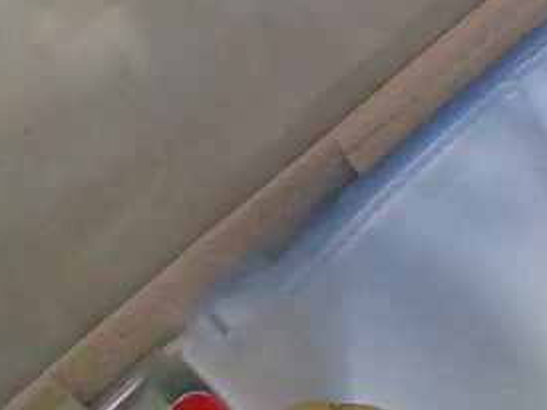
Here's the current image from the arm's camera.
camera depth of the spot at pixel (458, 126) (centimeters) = 10.2
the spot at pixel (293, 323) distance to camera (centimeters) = 10.2
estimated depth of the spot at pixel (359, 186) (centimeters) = 10.4
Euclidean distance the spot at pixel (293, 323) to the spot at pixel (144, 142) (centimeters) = 3.0
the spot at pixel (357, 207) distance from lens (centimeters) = 10.2
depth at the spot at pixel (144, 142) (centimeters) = 9.5
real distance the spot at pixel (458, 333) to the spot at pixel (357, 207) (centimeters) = 2.4
